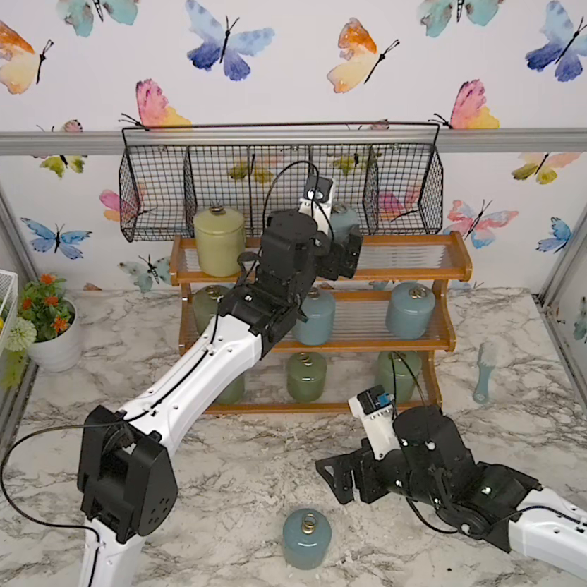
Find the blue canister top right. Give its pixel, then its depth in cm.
(306, 535), 80.5 cm
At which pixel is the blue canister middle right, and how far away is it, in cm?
(409, 308), 91.6 cm
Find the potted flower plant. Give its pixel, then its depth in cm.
(46, 331), 103.3 cm
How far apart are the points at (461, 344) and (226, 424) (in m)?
0.537
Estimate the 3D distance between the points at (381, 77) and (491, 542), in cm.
73.5
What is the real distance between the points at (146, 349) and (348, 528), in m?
0.558
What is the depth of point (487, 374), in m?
1.101
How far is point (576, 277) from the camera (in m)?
1.186
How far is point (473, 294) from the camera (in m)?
1.254
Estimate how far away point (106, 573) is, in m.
0.588
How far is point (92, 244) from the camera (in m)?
1.147
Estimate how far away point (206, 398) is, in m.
0.593
